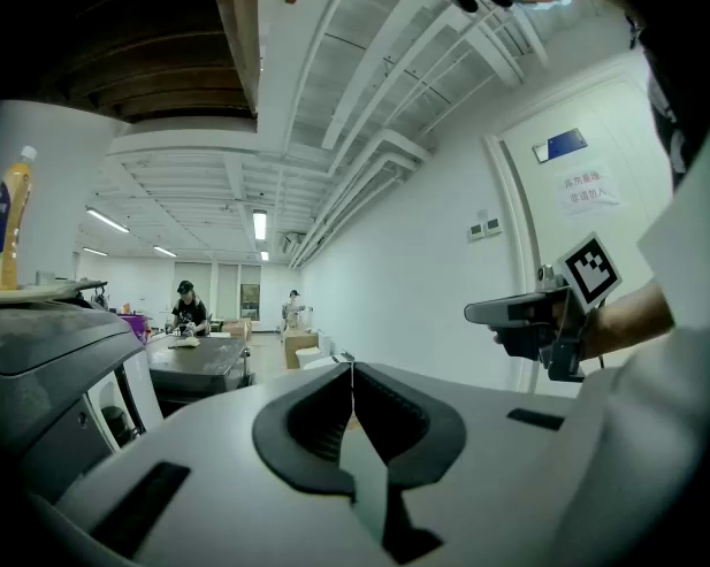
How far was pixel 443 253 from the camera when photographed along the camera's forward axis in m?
1.21

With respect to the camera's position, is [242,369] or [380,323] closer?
[242,369]

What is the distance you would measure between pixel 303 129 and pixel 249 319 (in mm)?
4754

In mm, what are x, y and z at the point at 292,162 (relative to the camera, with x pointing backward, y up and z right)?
(-1350, 1108, -564)

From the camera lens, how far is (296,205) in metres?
2.65

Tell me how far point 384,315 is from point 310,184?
1.95 m

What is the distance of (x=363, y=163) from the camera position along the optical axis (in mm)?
1349

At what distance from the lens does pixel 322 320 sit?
12.023ft

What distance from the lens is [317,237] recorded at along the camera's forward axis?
3194 mm

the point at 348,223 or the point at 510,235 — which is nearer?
the point at 510,235

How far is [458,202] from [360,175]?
0.99 metres

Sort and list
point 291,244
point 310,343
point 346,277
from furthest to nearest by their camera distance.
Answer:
1. point 291,244
2. point 310,343
3. point 346,277

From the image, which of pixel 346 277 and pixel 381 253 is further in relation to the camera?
pixel 346 277

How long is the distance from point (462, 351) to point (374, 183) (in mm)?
1842

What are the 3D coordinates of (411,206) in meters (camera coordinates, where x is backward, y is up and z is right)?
(-1.495, 0.713, 0.523)

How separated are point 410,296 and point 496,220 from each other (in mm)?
908

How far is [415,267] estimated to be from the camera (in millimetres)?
1465

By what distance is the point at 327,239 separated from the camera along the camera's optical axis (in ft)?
10.99

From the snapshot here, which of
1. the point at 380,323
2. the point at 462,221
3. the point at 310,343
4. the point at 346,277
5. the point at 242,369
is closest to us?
the point at 242,369

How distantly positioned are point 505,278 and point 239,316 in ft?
17.93

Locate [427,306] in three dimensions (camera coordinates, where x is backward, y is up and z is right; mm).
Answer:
(-1342, -186, 583)

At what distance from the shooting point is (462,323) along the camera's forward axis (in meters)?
1.06

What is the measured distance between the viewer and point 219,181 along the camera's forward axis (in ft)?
5.74
